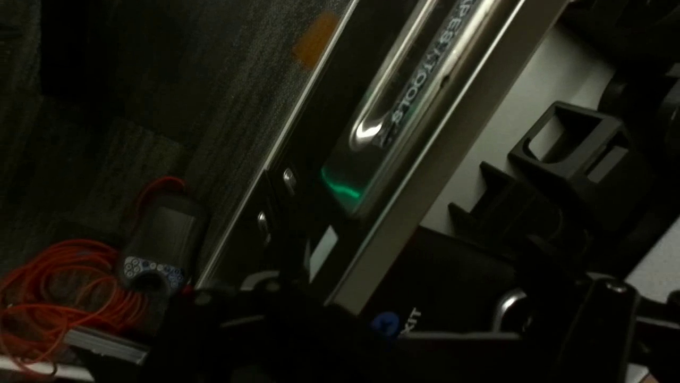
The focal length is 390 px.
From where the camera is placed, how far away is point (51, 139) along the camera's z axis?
2.872 ft

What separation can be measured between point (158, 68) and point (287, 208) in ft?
1.63

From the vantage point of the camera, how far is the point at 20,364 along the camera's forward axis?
104.7cm

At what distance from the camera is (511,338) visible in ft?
0.31

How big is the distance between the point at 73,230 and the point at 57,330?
26.6cm

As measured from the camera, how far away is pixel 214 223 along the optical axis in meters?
1.10

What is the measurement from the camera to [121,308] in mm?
1051

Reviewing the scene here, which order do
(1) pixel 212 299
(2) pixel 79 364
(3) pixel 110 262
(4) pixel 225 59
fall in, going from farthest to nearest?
1. (2) pixel 79 364
2. (3) pixel 110 262
3. (4) pixel 225 59
4. (1) pixel 212 299

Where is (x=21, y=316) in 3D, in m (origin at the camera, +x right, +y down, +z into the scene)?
(-0.819, 0.313, 0.998)

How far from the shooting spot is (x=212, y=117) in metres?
0.98

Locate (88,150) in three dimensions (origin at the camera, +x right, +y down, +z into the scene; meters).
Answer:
(-0.593, -0.101, 0.913)

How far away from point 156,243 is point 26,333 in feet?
1.40

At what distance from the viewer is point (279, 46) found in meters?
0.96

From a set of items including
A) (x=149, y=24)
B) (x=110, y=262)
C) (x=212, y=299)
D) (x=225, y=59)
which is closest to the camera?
(x=212, y=299)

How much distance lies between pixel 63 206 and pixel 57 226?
0.06m

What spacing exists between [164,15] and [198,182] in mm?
407

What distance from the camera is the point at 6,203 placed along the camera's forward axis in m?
0.90

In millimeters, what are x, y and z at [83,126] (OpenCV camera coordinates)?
(-588, -152, 888)

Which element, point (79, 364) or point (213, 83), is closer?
point (213, 83)

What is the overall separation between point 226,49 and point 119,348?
0.83m

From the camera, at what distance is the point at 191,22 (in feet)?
2.86

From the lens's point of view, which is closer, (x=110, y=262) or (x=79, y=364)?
(x=110, y=262)

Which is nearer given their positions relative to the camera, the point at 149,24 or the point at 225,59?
the point at 149,24
